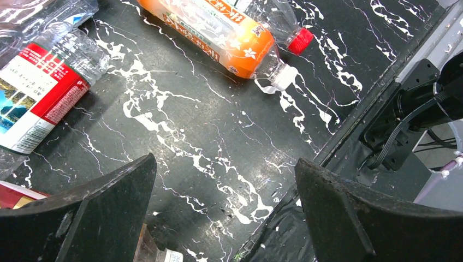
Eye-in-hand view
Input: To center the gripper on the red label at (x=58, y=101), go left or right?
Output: The answer is left.
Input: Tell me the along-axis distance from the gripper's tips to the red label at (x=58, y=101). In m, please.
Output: 0.083 m.
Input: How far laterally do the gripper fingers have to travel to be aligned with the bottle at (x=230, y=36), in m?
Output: Best guess: 0.005 m to the right.
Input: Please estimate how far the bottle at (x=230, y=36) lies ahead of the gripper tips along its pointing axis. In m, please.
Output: Roughly 0.167 m ahead of the tips.
